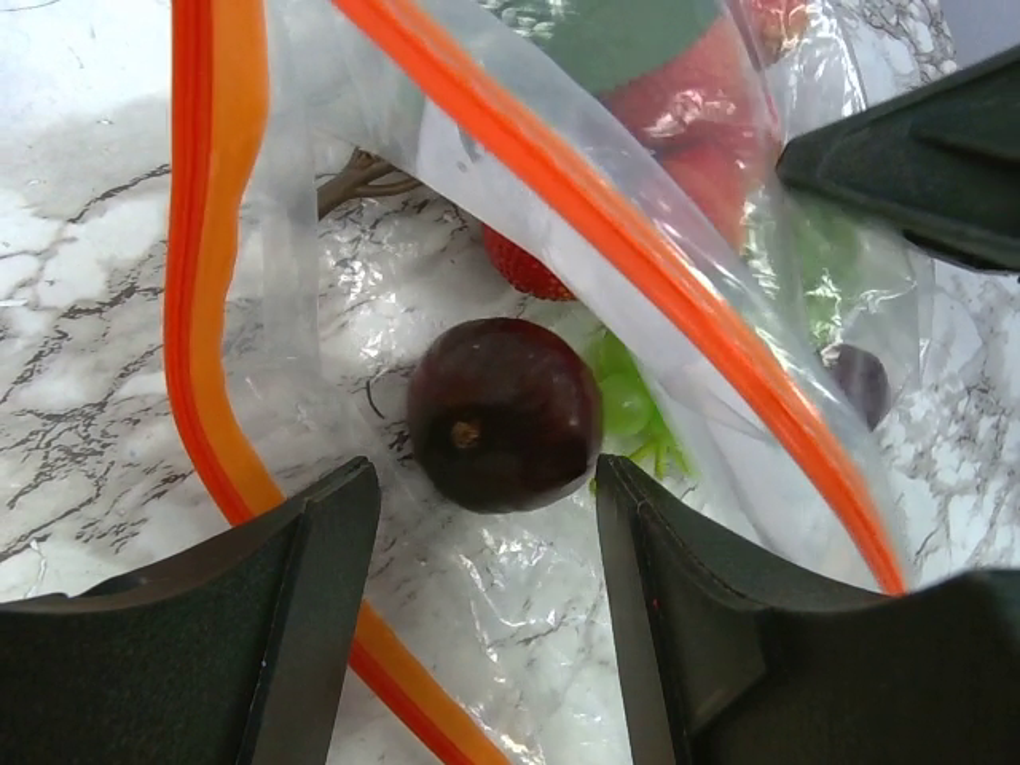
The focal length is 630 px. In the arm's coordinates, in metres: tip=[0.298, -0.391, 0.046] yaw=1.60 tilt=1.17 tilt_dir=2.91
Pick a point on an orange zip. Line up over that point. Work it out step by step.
Orange zip: pixel (635, 255)
Going straight down, the gripper lands at: (485, 468)
Offset right in the image ~ -0.012 m (measured in the arm's xy plane; from this camera angle, the point appears right of the landing spot)
Offset up in the image ~ 0.024 m
Image right, in the arm's axes = (cos(yaw), sin(yaw)) = (cos(1.60), sin(1.60)) = (-0.029, 1.000)
Image up, in the arm's axes = (-sin(yaw), cos(yaw)) = (-1.000, -0.029)
Move = offset right * image right + offset up * image up = -0.012 * (-0.029, 1.000) + 0.024 * (-1.000, -0.029) = (-0.024, -0.013) m
Target = tip + move = (0.298, -0.391) + (-0.024, -0.013) = (0.274, -0.404) m
Length of the move = sqrt((-0.024)**2 + (-0.013)**2) = 0.027 m
Lined up already (within 0.02 m)? 0.027 >= 0.02, so no
